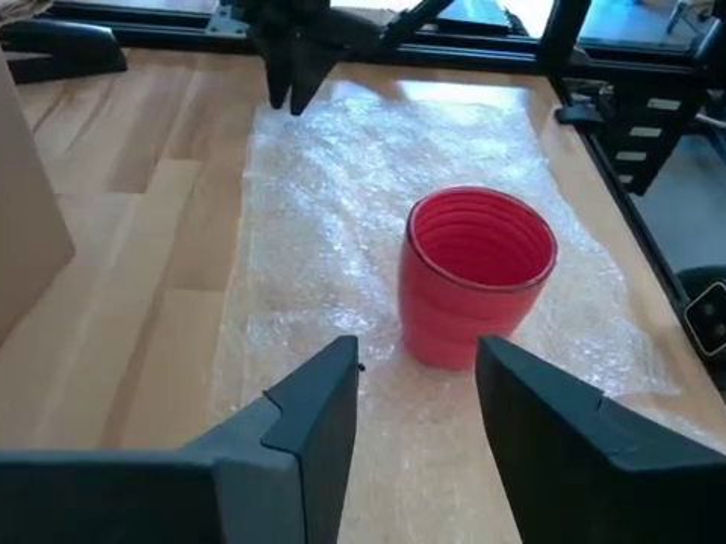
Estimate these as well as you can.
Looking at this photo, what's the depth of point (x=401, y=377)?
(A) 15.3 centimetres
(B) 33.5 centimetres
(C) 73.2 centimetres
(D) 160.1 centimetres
B
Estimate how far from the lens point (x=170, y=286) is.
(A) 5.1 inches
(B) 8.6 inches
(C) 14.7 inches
C
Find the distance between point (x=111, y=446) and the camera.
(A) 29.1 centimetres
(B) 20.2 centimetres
A
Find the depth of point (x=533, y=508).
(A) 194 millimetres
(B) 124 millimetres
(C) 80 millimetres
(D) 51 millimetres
C
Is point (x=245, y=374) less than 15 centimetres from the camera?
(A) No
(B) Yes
A
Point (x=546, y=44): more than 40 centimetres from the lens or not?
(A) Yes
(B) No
A
